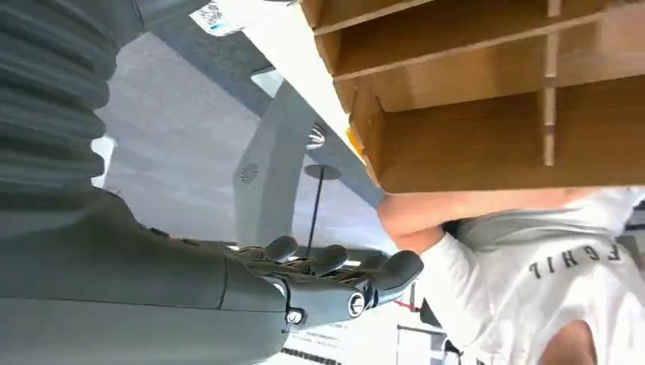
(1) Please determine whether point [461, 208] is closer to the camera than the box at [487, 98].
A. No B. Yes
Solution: A
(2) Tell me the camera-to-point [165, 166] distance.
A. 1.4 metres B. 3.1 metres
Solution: B
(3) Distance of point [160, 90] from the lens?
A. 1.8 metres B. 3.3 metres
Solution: A
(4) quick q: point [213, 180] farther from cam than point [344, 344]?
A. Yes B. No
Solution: B
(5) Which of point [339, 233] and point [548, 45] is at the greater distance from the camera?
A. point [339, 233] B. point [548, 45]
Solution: A
